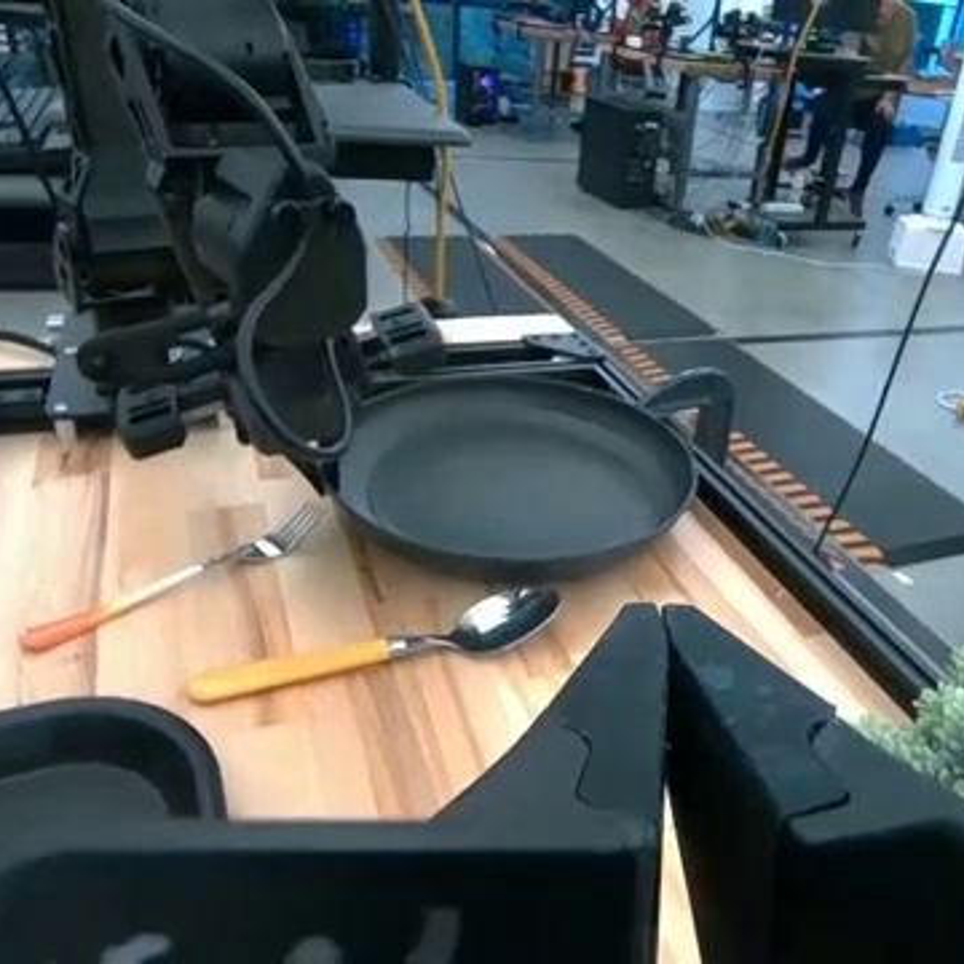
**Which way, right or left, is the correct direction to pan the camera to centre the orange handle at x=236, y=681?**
Left

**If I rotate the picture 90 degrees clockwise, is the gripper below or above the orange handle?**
Below

